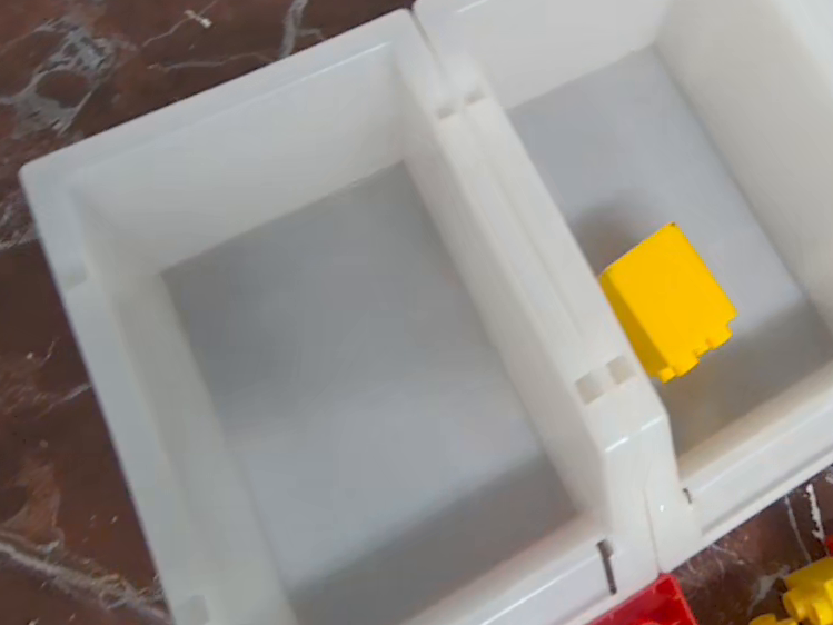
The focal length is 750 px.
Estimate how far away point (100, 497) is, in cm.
25.9
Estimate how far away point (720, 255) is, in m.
0.303
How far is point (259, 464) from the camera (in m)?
0.265
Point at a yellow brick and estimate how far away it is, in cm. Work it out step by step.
Location: (667, 300)
Endpoints: (629, 252), (703, 356)
Span in the image = sqrt((703 - 629)^2 + (356 - 252)^2) = 128 px
Actual span ≈ 4.2 cm
Depth = focal length * actual span / span in the image = 750 * 4.2 / 128 = 24.6 cm
